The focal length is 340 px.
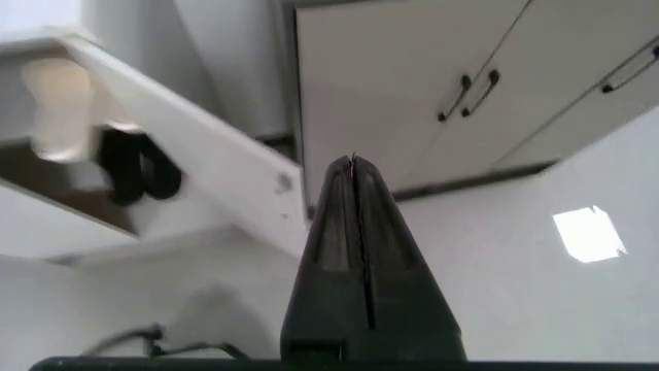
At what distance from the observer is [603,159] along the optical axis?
134.0cm

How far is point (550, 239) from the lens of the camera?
4.073ft

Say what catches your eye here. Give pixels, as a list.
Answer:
- open door [196, 144]

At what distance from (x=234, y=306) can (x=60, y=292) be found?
0.612m

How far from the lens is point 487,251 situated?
1221 millimetres

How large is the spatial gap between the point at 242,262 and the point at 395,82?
909mm

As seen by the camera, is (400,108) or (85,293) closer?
(400,108)

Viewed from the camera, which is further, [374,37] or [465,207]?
[465,207]

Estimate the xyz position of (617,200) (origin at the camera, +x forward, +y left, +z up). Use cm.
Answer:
(129.5, -115.7, -6.7)

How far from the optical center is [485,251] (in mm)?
1221

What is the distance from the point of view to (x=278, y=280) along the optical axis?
1.160 meters

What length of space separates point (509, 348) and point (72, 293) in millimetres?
1516

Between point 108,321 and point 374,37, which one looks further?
point 108,321

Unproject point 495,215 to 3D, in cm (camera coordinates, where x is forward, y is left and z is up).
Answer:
(126.6, -64.8, -12.4)

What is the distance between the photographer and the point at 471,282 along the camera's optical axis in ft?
3.876

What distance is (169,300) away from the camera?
112.4 cm

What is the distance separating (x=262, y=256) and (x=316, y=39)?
93.2 centimetres

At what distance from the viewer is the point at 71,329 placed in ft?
3.539
